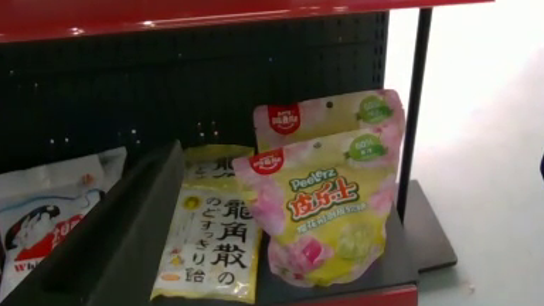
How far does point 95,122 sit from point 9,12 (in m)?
0.49

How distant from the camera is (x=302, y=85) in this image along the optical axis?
0.74m

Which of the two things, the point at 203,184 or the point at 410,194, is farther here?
the point at 410,194

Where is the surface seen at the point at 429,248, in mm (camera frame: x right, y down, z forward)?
(414, 250, 1176)

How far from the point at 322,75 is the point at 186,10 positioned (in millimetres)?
465

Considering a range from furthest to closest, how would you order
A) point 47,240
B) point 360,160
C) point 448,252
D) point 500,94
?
1. point 500,94
2. point 448,252
3. point 47,240
4. point 360,160

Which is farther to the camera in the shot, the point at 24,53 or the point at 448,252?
the point at 448,252

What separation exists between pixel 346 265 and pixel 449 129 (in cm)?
103.9

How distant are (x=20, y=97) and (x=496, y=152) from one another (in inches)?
49.06

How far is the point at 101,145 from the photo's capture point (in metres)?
0.78

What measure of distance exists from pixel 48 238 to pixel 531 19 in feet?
6.28

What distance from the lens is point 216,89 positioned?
734 mm

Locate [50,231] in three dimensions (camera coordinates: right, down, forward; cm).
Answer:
(-28.6, 10.4, 64.1)

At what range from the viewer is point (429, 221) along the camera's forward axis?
1.23m

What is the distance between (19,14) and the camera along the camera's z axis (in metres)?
0.28

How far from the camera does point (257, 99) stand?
74.6cm

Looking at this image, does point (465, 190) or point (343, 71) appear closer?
point (343, 71)

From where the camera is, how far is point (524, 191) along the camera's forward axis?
126.7 cm

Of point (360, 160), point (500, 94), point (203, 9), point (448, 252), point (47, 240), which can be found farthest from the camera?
point (500, 94)

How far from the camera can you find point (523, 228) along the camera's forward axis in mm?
1185

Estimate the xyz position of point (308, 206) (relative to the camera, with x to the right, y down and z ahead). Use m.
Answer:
(0.041, 0.059, 0.517)

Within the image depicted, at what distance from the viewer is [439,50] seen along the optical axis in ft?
5.68

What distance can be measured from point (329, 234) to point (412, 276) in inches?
5.65
